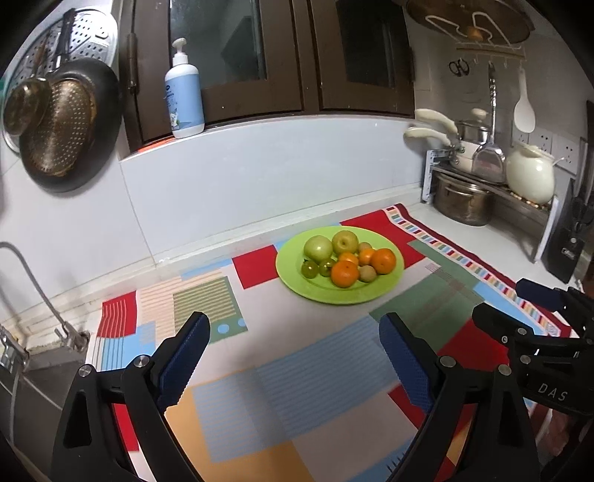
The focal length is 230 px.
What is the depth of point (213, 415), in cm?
18.9
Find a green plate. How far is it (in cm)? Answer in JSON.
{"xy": [320, 290], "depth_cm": 33.1}
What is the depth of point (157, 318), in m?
0.32
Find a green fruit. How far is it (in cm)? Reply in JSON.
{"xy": [318, 246], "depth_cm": 37.4}
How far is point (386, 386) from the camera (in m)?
0.20
